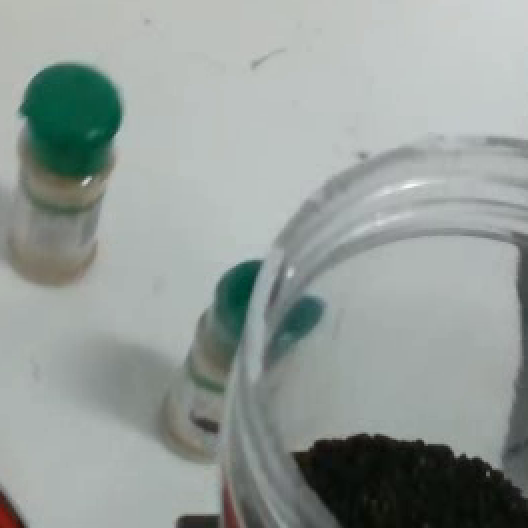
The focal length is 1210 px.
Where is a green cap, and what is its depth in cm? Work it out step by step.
Location: (73, 111)
Opposite edges: (71, 65), (71, 175)
Size in pixels = 175 - 65 = 110 px
True size ≈ 4.0 cm
Depth = focal length · true size / size in pixels = 1210 · 4.0 / 110 = 44.0 cm
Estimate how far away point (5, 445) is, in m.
0.49
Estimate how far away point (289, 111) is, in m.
0.59
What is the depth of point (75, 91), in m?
0.44
